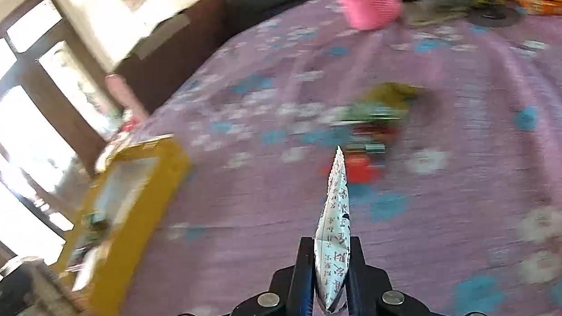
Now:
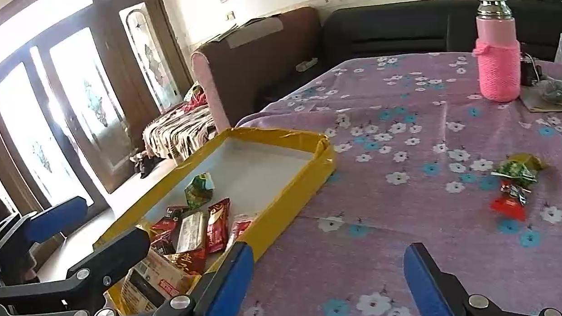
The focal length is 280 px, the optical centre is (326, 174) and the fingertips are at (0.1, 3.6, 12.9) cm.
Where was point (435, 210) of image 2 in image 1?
[267, 191]
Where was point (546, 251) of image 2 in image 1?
[413, 221]
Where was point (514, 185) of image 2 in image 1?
[365, 132]
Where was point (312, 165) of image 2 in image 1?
[158, 170]
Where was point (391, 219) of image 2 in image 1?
[224, 213]
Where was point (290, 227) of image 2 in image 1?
[149, 244]
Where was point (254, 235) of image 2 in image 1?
[110, 263]
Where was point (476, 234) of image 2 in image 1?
[306, 216]
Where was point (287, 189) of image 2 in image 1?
[133, 205]
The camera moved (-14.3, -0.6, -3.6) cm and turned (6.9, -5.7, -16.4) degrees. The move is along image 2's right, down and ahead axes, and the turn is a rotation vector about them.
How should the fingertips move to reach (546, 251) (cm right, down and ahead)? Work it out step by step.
Match in image 1: (413, 221)
Lens distortion: too large to triangulate
Depth by eye ≈ 18.5 cm
Right of the camera ≈ 19.7 cm
Down from the camera ≈ 6.9 cm
From the fingertips = (right, down, depth) - fingertips = (19.7, 6.9, 18.5) - (0.1, 3.6, 12.9) = (19.6, 3.3, 5.6) cm
Between the fingers? no
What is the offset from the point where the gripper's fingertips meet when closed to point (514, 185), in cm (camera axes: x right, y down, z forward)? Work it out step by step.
Match in image 1: (365, 132)
Lens distortion: too large to triangulate
Depth by eye ≈ 24.2 cm
Right of the camera ≈ 19.4 cm
Down from the camera ≈ 1.2 cm
From the fingertips = (right, down, depth) - fingertips = (19.4, 1.2, 24.2) - (0.1, 3.6, 12.9) = (19.3, -2.4, 11.3) cm
Between the fingers? no
